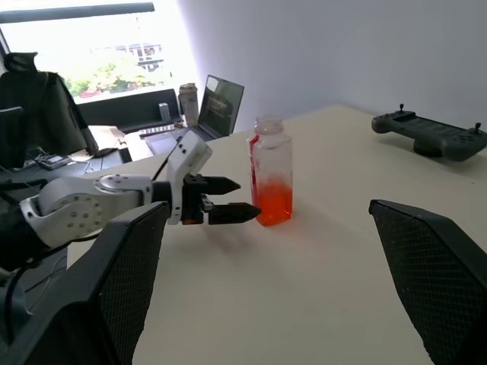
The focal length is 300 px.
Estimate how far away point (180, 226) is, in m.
0.46
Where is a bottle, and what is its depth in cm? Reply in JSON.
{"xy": [271, 146], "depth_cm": 38.1}
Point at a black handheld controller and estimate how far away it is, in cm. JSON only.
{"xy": [437, 140], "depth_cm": 53.8}
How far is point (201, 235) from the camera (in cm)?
43.8
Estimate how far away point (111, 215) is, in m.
0.33
